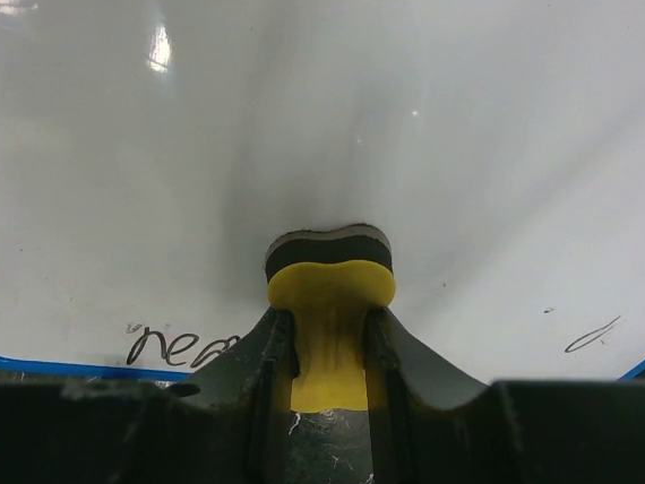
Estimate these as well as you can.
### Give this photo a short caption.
Gripper holding an eraser over a whiteboard

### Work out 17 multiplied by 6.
102

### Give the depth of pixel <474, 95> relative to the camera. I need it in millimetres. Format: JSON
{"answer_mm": 110}

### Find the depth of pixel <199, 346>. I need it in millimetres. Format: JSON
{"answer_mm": 156}

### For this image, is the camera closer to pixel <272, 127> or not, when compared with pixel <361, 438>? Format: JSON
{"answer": true}

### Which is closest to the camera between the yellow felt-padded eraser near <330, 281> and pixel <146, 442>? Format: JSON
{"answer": "pixel <146, 442>"}

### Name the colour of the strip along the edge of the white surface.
Blue

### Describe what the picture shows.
A dark gripper holds a yellow object with a dark padded end against a glossy white surface that has some handwriting and a blue edge.

